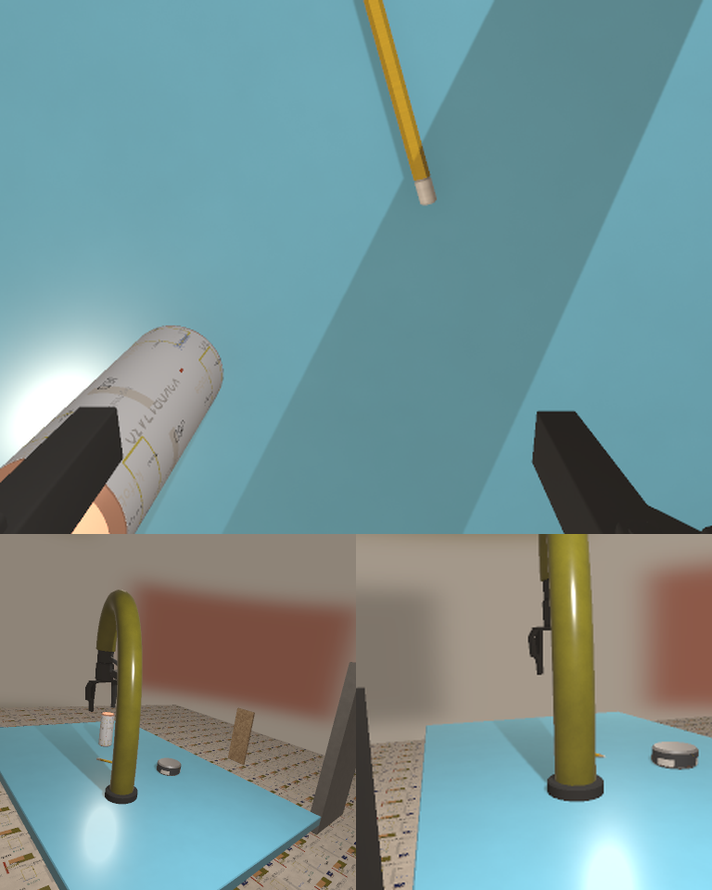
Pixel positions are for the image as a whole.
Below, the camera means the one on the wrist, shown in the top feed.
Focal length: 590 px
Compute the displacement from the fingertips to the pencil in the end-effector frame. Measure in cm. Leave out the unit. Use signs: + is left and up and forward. (-2.5, +7.5, +16.9)
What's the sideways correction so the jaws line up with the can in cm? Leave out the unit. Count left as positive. +7.9
